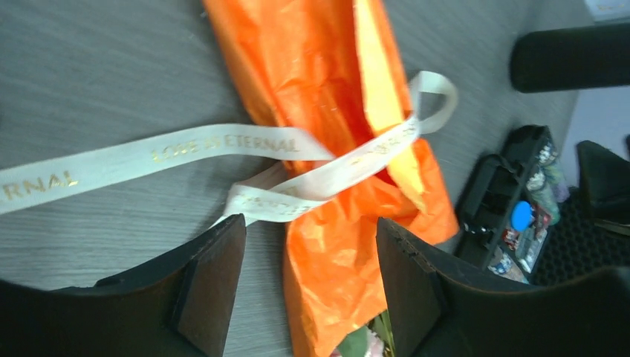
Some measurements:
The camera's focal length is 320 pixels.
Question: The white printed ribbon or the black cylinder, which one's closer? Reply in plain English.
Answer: Going with the white printed ribbon.

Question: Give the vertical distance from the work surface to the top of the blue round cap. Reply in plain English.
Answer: It reaches 0.063 m.

